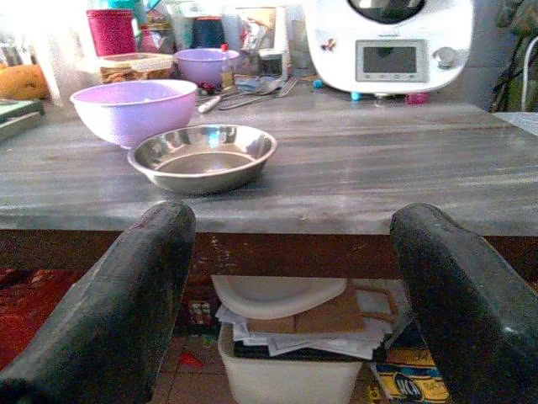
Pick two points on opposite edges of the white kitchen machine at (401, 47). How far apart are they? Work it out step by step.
Physical size: about 27.9 cm
Opposite edges: (309, 47), (470, 47)
Size in pixels = 470 - 309 = 161 px
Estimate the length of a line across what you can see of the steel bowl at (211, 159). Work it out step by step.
Physical size: about 12.6 cm
Opposite edges: (128, 159), (266, 159)
Size in pixels = 266 - 128 = 138 px
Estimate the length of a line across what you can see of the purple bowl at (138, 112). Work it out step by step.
Physical size: about 12.6 cm
Opposite edges: (83, 122), (194, 103)
Size in pixels = sqrt((194 - 83)^2 + (122 - 103)^2) = 113 px
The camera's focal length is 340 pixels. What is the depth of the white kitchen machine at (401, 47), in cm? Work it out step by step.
Depth = focal length * physical size / size in pixels = 340 * 27.9 / 161 = 58.9 cm
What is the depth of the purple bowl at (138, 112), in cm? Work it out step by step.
Depth = focal length * physical size / size in pixels = 340 * 12.6 / 113 = 37.9 cm
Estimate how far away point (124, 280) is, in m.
0.062
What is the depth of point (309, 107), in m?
0.585
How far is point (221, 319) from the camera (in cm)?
76.2
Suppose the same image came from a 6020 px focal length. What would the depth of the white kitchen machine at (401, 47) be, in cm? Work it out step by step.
Depth = focal length * physical size / size in pixels = 6020 * 27.9 / 161 = 1043.2 cm
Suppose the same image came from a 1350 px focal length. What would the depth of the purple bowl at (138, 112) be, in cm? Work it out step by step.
Depth = focal length * physical size / size in pixels = 1350 * 12.6 / 113 = 150.5 cm
